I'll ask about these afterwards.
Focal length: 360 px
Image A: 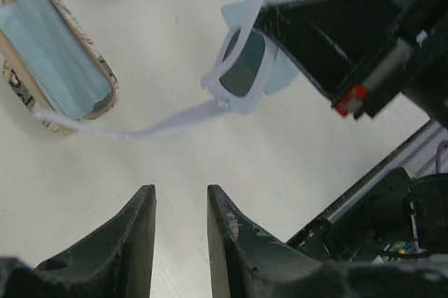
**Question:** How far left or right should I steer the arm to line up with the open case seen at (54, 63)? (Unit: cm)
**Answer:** Left: 12.9 centimetres.

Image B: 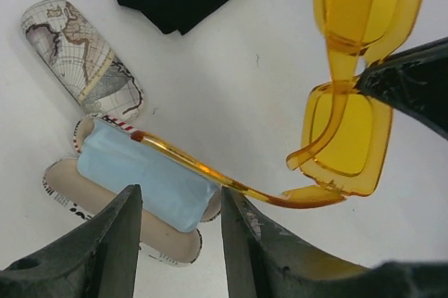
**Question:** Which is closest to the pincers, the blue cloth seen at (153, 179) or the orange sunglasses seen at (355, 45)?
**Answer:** The orange sunglasses.

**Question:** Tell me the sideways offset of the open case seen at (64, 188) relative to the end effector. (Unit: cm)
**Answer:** Left: 10.5 centimetres.

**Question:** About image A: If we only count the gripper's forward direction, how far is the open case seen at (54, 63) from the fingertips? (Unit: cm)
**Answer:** 22.1 centimetres.

